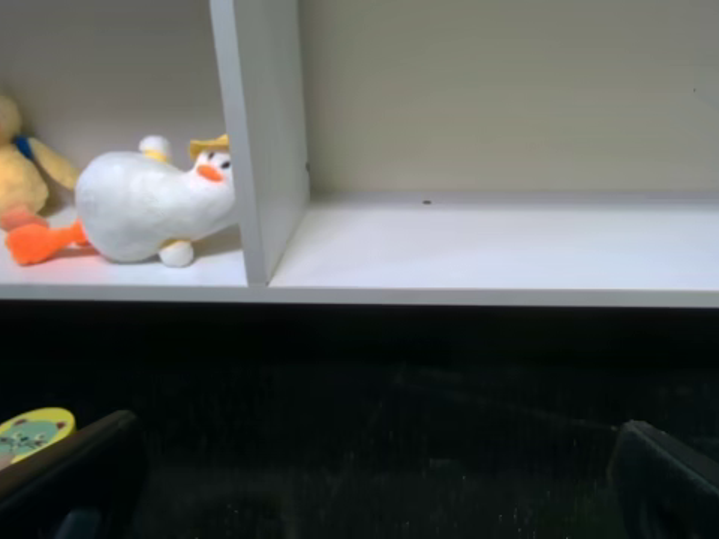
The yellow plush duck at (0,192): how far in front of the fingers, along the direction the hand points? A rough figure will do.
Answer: 30 centimeters
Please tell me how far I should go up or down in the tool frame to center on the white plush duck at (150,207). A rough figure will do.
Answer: 4 centimeters down
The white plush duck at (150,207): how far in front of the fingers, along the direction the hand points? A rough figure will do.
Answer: 23 centimeters
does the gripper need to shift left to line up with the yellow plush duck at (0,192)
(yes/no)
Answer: yes
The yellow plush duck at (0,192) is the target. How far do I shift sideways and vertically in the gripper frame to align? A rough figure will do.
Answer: 31 centimeters left, then 5 centimeters down
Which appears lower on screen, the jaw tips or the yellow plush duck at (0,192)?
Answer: the jaw tips
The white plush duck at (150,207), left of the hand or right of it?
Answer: left
